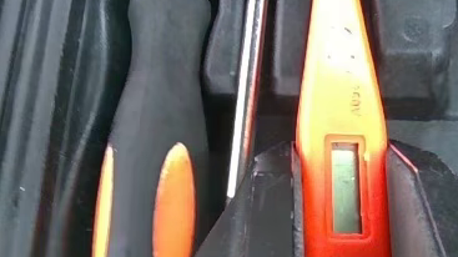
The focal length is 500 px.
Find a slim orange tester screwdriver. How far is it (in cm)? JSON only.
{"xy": [338, 192], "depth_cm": 8.7}
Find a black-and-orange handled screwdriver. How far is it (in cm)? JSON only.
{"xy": [147, 206], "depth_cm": 10.3}
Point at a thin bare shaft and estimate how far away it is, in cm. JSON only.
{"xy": [253, 44], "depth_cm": 11.4}
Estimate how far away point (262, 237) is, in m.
0.068
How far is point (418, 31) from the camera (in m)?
0.109
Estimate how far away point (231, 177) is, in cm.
10.9
